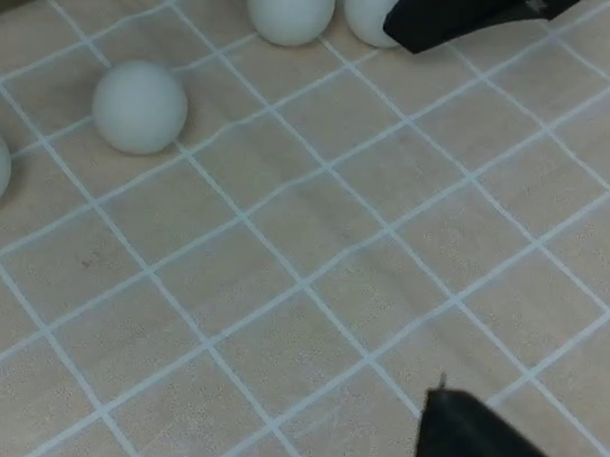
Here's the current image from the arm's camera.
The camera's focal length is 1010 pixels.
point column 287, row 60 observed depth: 47.9 centimeters.
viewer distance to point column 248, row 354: 39.0 centimeters.
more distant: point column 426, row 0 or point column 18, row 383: Point column 426, row 0.
